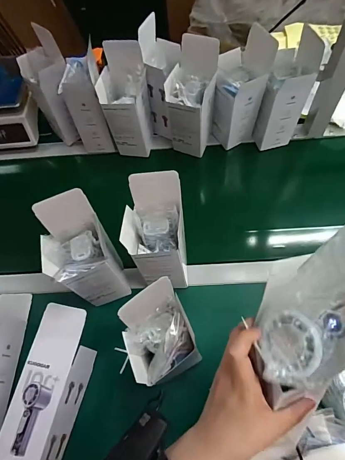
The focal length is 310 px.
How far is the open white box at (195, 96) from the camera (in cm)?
63.5
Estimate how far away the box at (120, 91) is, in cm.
65.1
